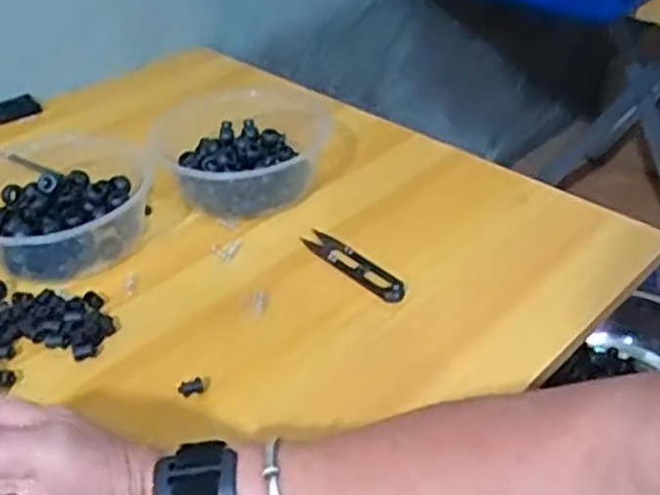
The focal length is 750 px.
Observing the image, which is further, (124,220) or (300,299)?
(124,220)

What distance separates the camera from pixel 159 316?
1.634 feet

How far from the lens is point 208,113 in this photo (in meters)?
0.621

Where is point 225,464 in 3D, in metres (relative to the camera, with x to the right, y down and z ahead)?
(-0.045, 0.093, 0.326)

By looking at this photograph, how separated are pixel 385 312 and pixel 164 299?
14.9cm

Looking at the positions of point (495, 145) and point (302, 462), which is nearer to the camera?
point (302, 462)

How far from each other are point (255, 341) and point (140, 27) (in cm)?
54.0

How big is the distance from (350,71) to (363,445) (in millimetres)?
816

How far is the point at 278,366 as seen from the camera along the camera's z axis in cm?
46.5

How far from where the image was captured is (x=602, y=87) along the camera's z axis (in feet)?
3.518

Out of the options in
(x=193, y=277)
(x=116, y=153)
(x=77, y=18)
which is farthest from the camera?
(x=77, y=18)

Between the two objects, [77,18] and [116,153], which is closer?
[116,153]

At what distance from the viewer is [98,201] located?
1.876 ft

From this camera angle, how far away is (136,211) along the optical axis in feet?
1.869

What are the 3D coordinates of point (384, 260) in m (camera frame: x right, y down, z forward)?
(0.038, 0.009, 0.523)

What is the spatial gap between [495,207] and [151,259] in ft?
0.839

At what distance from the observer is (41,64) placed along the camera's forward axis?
85.8 cm

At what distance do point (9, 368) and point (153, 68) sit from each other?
1.128 feet

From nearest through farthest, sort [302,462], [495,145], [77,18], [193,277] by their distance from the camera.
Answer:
[302,462] < [193,277] < [77,18] < [495,145]

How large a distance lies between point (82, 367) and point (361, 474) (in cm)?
22.9

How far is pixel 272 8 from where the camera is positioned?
3.066 feet

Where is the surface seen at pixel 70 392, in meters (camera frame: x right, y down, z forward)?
(-0.153, 0.086, 0.451)

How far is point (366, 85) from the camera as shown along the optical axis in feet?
3.629
